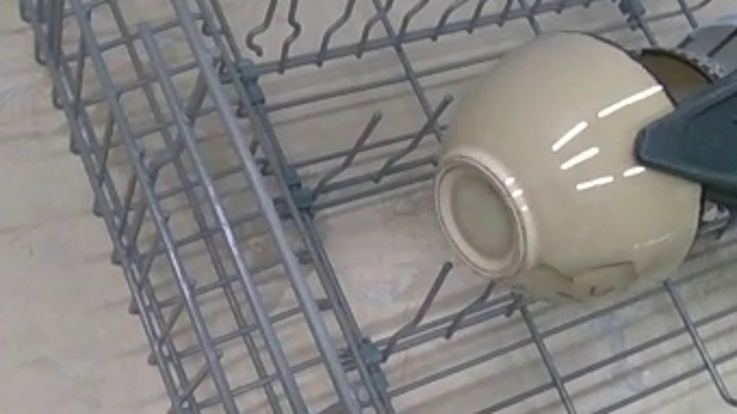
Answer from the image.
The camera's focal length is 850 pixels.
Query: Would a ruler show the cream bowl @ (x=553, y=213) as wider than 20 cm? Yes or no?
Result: no
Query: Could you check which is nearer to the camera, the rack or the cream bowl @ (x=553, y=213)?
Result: the cream bowl
